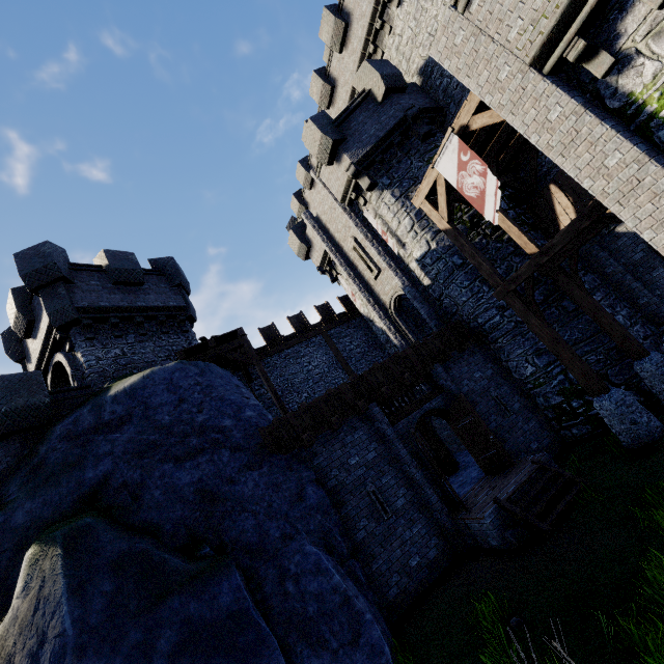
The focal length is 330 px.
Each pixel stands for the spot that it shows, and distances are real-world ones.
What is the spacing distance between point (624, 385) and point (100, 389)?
17.9 m

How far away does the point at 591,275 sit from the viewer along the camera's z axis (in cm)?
1248

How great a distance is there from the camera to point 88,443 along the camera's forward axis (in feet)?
30.3

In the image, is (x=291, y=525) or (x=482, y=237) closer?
(x=291, y=525)

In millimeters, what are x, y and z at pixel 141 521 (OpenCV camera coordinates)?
(-4209, 4186, 7340)

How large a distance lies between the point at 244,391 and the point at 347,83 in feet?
60.5

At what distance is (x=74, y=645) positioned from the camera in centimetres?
493

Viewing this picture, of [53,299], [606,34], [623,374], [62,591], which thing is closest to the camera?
[62,591]

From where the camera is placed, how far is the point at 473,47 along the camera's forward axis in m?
7.54

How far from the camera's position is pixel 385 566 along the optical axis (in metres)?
8.77

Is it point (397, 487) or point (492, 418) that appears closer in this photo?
point (397, 487)

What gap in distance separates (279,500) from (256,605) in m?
2.14

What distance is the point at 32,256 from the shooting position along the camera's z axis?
43.2 ft

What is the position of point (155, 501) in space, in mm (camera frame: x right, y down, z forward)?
(-4129, 3960, 7750)

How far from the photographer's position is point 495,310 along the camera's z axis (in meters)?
12.8

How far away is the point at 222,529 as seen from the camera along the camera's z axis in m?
7.39

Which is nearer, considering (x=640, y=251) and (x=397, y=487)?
(x=397, y=487)

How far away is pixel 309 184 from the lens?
1006 inches

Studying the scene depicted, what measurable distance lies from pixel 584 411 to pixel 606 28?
34.5 feet

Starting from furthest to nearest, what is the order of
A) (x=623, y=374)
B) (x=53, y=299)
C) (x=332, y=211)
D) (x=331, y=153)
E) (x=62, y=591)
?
(x=332, y=211), (x=331, y=153), (x=53, y=299), (x=623, y=374), (x=62, y=591)

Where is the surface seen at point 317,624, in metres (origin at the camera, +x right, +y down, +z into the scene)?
(-0.27, 5.58, 6.34)

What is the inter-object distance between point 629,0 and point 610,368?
9.85 m

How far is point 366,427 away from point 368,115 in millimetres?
13772
